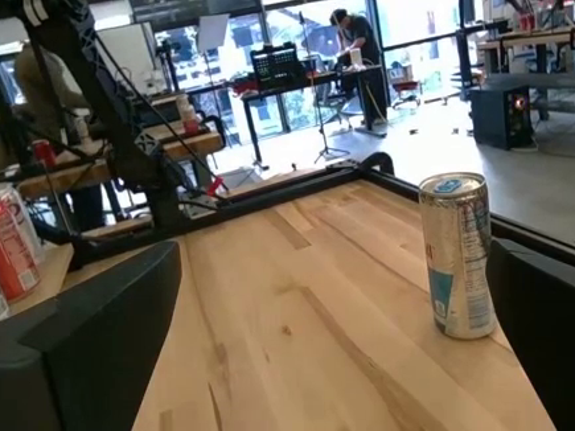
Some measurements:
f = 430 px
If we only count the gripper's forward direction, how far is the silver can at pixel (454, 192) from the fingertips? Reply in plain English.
Ignoring sideways offset, the silver can at pixel (454, 192) is ahead of the fingertips along the gripper's pointing direction by 209 mm.
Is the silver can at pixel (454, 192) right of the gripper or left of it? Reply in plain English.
The lateral correction needed for the silver can at pixel (454, 192) is to the right.
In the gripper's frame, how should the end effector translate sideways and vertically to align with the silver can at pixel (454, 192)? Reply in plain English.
To line the gripper up with the silver can at pixel (454, 192) in its own frame, it should move 104 mm to the right and 57 mm down.
